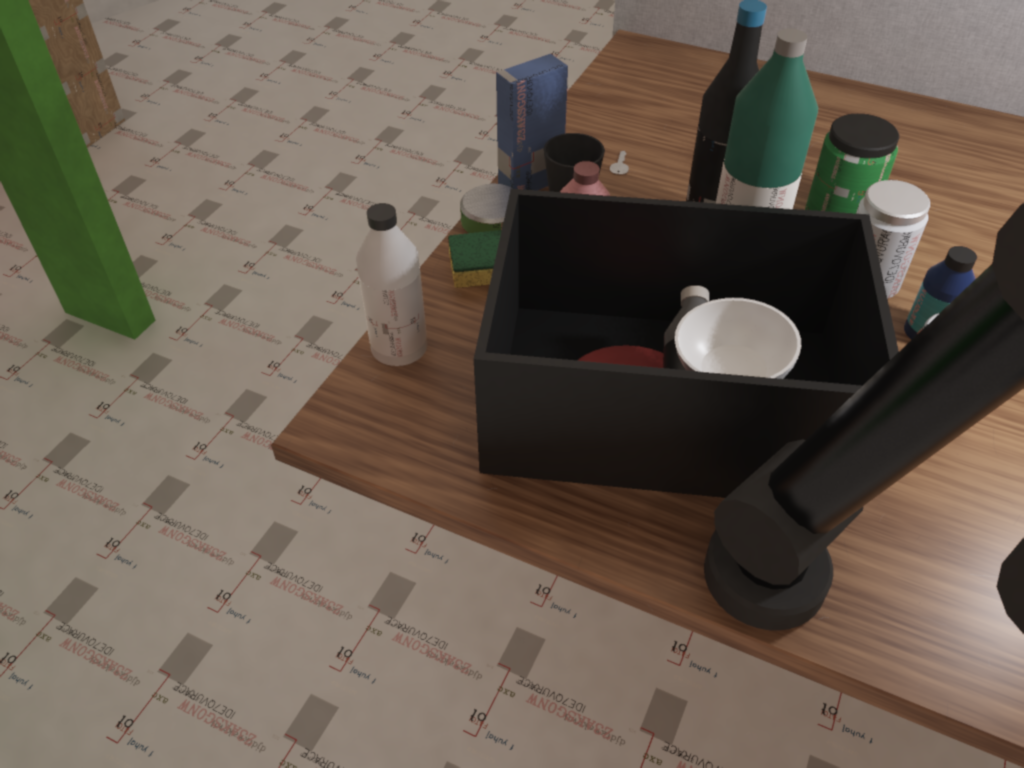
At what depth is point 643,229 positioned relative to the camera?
101.1cm

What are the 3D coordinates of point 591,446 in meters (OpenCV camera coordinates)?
(0.077, 0.061, 0.901)

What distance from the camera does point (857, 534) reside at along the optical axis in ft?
2.964

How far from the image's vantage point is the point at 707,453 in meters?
0.886

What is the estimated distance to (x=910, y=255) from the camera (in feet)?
3.554

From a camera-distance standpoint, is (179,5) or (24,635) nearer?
(24,635)

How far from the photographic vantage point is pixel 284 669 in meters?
1.581

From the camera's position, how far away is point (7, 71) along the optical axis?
5.398ft

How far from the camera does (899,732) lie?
1502mm

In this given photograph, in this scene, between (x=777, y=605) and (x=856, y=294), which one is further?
(x=856, y=294)

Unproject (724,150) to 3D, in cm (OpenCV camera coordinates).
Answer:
(25.4, -27.9, 110.3)

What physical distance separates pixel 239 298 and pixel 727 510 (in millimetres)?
1696

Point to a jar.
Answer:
(852,162)

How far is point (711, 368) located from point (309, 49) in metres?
2.531

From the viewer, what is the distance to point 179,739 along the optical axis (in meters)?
1.500

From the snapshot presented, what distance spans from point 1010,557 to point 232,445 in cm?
165.5

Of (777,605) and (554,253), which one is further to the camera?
(554,253)

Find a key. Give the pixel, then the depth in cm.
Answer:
[619, 166], 132.1 cm

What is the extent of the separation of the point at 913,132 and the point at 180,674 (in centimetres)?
146.8
